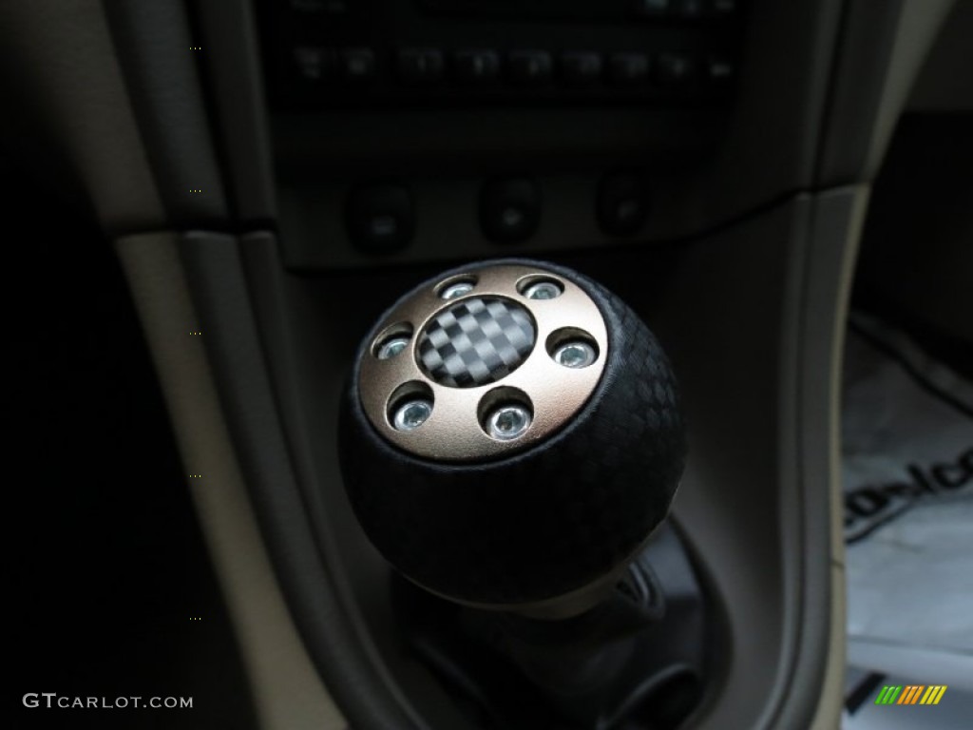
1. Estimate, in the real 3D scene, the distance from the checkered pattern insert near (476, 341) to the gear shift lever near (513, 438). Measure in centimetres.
Just about 1.8 cm.
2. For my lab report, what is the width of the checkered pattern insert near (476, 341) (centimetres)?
About 1.9 cm across.
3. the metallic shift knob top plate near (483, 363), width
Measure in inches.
The metallic shift knob top plate near (483, 363): about 1.6 in.
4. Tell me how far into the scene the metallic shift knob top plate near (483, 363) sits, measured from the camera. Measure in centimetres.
16.7 cm.
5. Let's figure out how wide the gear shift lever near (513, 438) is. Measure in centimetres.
Approximately 5.3 cm.
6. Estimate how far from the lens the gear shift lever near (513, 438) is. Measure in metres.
It's 0.161 m away.
